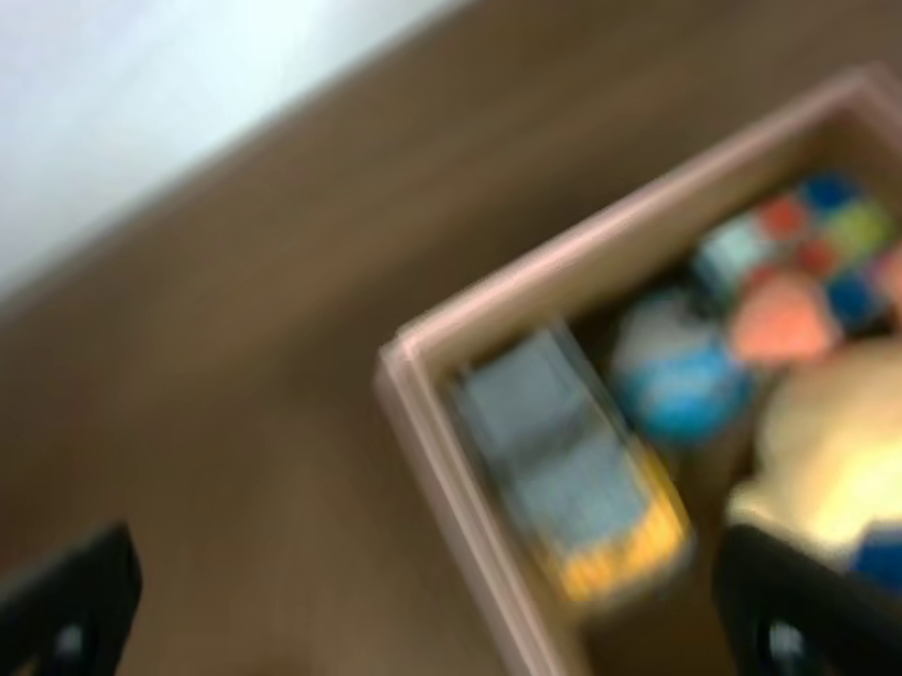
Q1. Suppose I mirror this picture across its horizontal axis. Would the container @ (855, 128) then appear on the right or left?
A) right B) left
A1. A

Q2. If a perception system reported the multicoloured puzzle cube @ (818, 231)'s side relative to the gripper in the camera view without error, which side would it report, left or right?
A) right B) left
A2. A

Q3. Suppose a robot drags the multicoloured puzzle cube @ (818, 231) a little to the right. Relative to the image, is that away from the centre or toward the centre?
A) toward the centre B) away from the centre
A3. B

